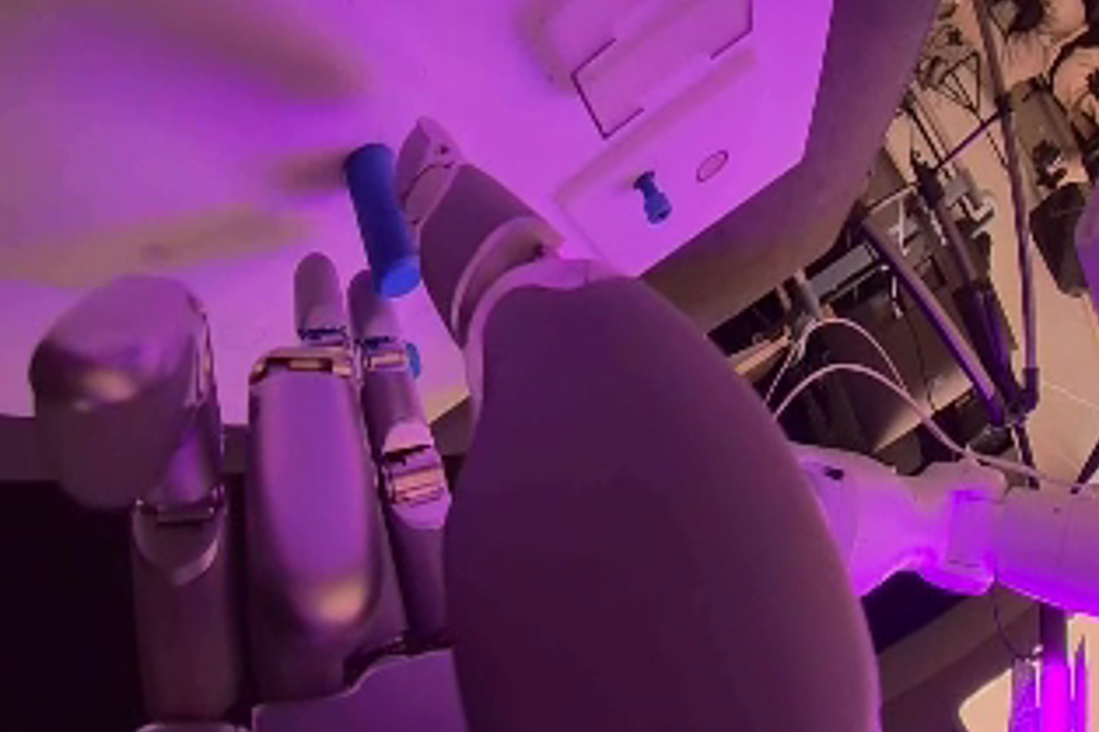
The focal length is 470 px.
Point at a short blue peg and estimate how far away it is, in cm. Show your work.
Position in the image: (379, 201)
Endpoints: (364, 145), (400, 295)
Apparent size = sqrt((400 - 364)**2 + (295 - 145)**2) = 154 px
Actual size ~ 4.5 cm
Distance from the camera = focal length * actual size / apparent size = 470 * 4.5 / 154 = 13.7 cm
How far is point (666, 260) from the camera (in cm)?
36.7
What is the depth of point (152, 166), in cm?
11.9
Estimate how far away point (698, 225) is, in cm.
32.1
